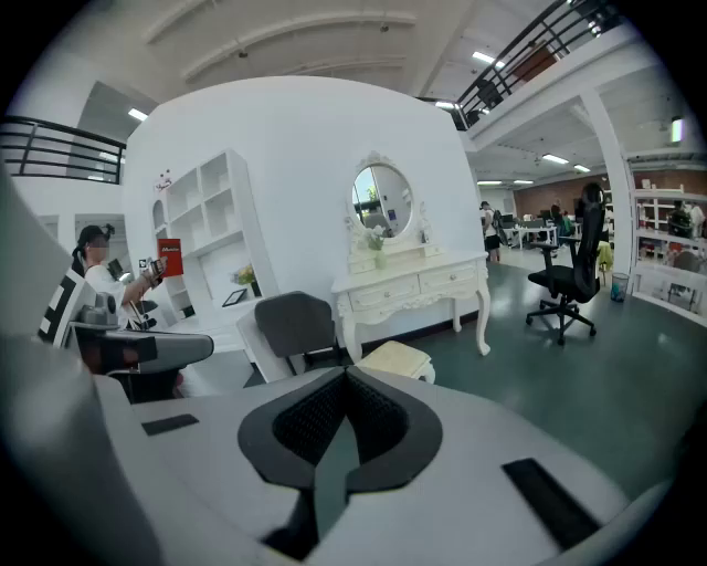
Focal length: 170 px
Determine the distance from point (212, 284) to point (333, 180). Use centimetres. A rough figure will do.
approx 135 cm
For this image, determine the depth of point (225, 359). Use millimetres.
Roughly 1169 mm from the viewpoint.
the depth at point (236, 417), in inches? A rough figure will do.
Roughly 2 in.
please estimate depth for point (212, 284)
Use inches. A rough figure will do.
49 in, roughly.
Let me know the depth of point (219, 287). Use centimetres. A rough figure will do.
Depth: 125 cm.
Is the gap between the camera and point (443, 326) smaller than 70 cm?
no
